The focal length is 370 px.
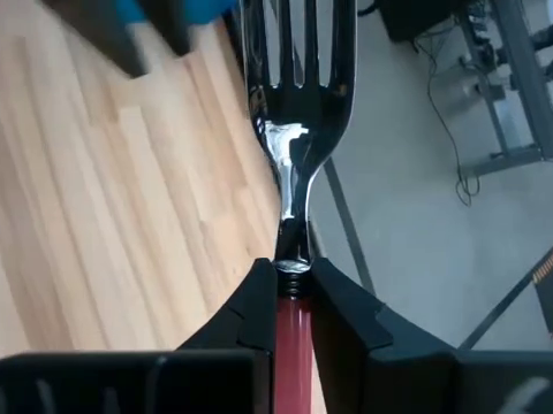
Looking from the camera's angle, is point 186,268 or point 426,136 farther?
point 426,136

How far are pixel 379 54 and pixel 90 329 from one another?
224.9 centimetres

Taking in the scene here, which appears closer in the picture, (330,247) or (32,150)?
(32,150)

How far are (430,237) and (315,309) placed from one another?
2.26 metres

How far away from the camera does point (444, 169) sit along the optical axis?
7.910 ft

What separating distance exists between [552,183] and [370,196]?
267.7cm

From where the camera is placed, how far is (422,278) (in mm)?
2057

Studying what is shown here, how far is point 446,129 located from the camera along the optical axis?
251.9 cm

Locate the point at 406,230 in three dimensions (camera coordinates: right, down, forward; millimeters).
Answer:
(699, 129, 2046)

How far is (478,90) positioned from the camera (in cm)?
290.5

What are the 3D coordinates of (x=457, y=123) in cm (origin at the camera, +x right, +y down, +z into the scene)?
(125.5, -57.8, 263.1)

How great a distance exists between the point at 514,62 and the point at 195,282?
2423 millimetres

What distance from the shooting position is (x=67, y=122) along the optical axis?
0.31 meters

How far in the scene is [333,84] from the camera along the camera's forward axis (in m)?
0.10

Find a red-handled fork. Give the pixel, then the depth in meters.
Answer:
(289, 138), 0.101 meters

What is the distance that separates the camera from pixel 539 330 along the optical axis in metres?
2.86

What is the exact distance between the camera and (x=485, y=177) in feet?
9.01
